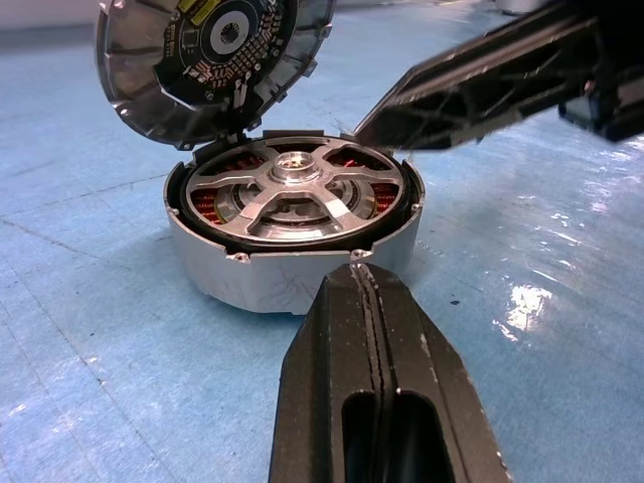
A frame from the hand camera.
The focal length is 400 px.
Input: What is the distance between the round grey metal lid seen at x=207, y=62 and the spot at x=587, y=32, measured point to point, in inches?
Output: 4.6
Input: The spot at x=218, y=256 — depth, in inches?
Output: 4.6
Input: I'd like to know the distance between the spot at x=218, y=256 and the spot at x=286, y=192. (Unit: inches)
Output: 1.3
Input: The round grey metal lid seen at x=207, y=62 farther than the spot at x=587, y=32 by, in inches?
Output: 1.5
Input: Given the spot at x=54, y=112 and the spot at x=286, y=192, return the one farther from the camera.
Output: spot at x=54, y=112
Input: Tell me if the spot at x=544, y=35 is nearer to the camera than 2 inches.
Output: no
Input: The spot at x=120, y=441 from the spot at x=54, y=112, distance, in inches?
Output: 10.9
